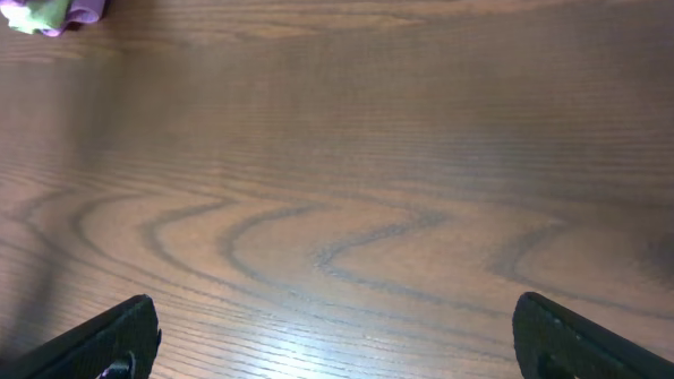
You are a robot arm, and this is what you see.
I want the one farther from the camera, pixel 549,365 or pixel 428,127. Pixel 428,127
Could you estimate how far pixel 151,303 is from the camera? Roughly 9.5cm
Farther one, pixel 147,215 or pixel 423,206? Pixel 147,215
What's the distance from my viewpoint to pixel 358,105? Roughly 33.3cm
distance camera pixel 420,369 Roughly 26.3cm
Length of the straight line joining pixel 147,215 and pixel 428,127? Roughly 29.2cm
